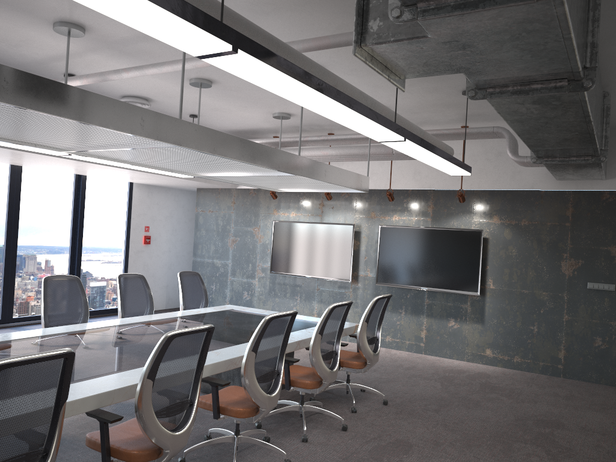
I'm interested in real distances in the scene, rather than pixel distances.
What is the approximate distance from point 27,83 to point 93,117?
42 cm

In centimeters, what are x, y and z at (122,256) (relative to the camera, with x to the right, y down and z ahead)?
(-357, 49, 1026)

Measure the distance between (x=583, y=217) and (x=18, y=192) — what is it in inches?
331

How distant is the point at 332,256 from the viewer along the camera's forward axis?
8.90m

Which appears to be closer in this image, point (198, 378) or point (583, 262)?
point (198, 378)

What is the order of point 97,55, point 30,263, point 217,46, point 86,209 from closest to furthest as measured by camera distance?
point 217,46
point 97,55
point 30,263
point 86,209

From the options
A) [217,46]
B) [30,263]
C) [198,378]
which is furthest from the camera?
[30,263]

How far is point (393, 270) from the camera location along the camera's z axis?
8356mm

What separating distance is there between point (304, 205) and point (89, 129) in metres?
6.07

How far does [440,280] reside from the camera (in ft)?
26.1

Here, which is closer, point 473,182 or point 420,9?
point 420,9

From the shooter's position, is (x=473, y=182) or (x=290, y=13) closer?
(x=290, y=13)

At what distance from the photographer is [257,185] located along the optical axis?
677 cm

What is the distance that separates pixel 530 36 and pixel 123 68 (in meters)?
3.88

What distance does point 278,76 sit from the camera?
8.20 feet

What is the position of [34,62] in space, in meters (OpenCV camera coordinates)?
(-2.84, -1.75, 5.55)

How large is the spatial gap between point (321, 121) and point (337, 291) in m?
2.95

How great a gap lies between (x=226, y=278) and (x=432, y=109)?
5.35 m

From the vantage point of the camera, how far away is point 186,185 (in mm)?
10186

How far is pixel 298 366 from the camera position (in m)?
5.10

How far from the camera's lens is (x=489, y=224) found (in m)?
7.76

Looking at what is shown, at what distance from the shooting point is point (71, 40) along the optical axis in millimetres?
4807

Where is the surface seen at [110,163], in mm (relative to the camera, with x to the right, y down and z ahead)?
(-2389, -818, 6449)
